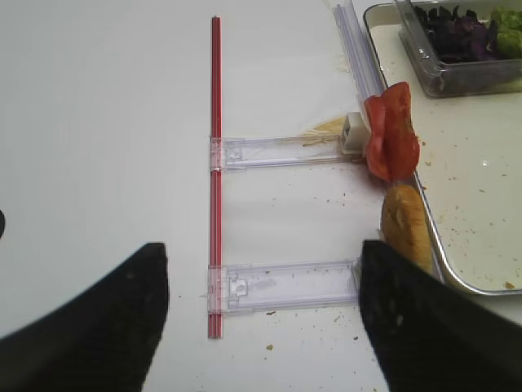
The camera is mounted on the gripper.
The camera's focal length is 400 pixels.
Let me know the depth of the tray @ (x=470, y=135). In cm, please. No need to be exact. Use a full sentence.
Answer: In camera coordinates, the tray @ (x=470, y=135) has a depth of 41 centimetres.
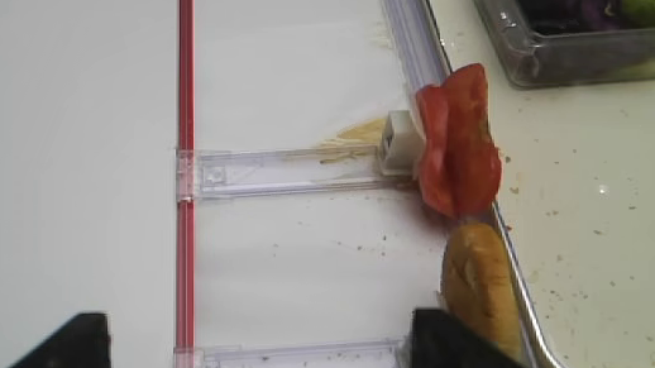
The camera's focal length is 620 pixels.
Let me know the depth of the tray @ (x=579, y=192). In cm, please. No need to be exact. Use a full sentence.
Answer: In camera coordinates, the tray @ (x=579, y=192) has a depth of 39 centimetres.
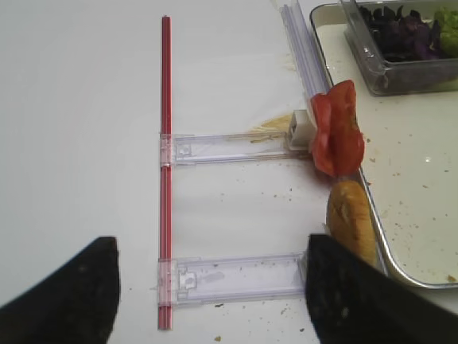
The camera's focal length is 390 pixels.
Let me know the depth of the tray @ (x=413, y=133). In cm, please. No need to be exact. Use a full sentence.
Answer: In camera coordinates, the tray @ (x=413, y=133) has a depth of 41 centimetres.
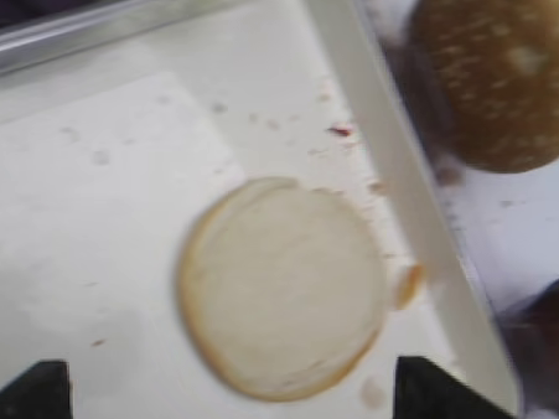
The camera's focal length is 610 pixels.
Let me know the depth of the tray @ (x=14, y=210). In cm, please. No need to be exact. Use a full sentence.
Answer: In camera coordinates, the tray @ (x=14, y=210) has a depth of 22 centimetres.
